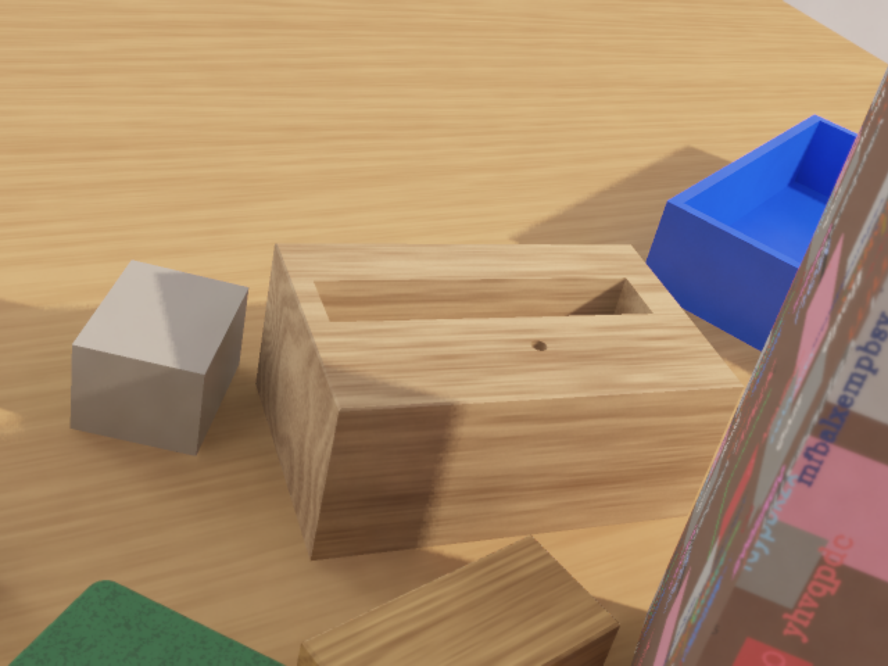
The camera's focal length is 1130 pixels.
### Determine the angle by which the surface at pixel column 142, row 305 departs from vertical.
90°

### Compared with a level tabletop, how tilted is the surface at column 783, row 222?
0°

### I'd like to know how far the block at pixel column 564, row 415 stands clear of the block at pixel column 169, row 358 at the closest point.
0.7 centimetres

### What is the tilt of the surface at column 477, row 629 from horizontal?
0°

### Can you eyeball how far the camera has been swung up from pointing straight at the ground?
56°

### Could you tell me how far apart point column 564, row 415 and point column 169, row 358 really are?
9.7 centimetres

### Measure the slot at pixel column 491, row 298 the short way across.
1.8 centimetres

